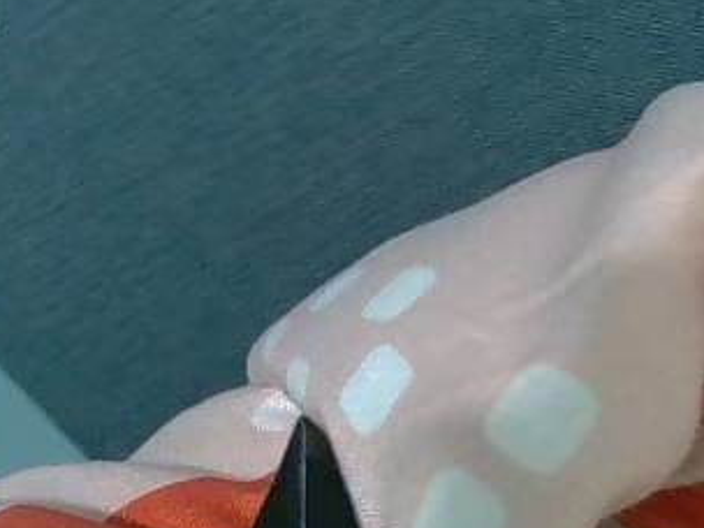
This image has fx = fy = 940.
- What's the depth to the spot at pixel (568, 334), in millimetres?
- Approximately 69 mm
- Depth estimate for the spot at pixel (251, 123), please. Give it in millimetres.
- Approximately 184 mm
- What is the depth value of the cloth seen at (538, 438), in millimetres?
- Approximately 66 mm
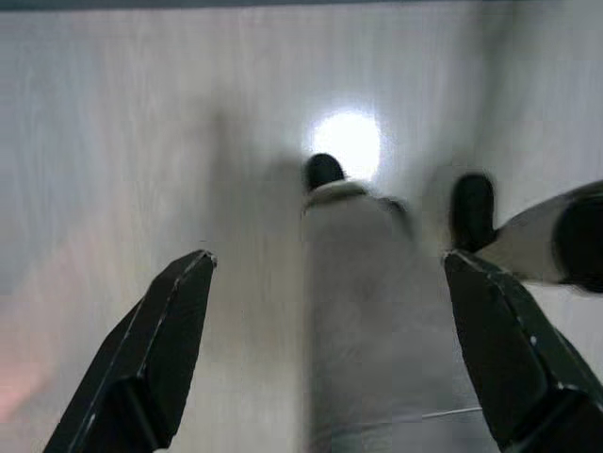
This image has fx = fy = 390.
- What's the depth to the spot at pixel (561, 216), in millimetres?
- Approximately 341 mm
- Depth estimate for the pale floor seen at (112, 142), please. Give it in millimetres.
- Approximately 614 mm
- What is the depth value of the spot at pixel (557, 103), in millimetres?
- Approximately 590 mm
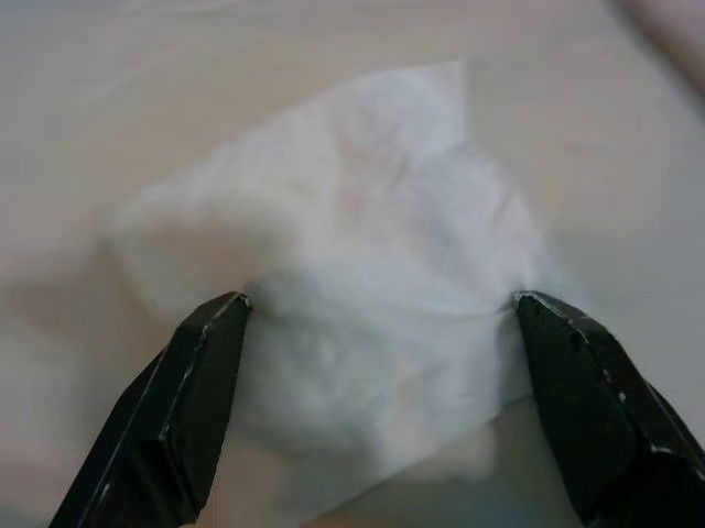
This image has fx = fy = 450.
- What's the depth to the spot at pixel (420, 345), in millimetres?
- Approximately 99 mm
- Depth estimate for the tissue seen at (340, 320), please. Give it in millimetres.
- Approximately 99 mm
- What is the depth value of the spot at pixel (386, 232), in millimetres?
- Approximately 108 mm
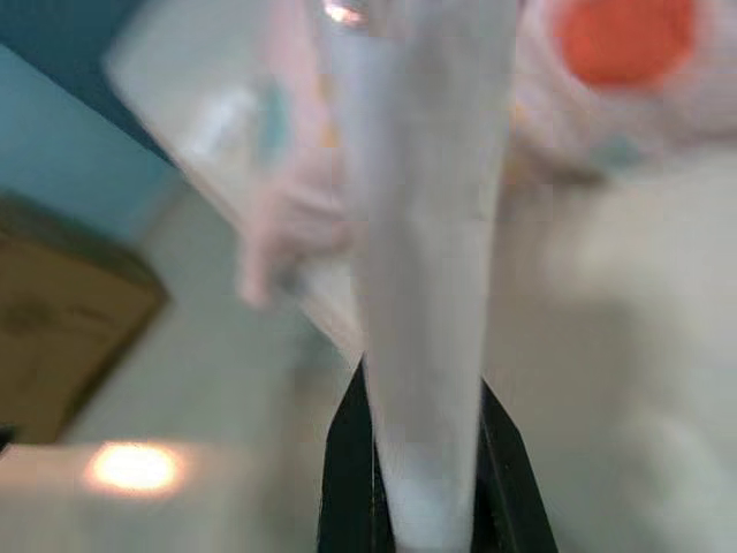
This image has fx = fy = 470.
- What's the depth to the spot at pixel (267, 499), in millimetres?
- Approximately 810 mm
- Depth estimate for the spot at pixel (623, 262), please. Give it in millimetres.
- Approximately 241 mm
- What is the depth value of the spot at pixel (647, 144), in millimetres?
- Approximately 211 mm
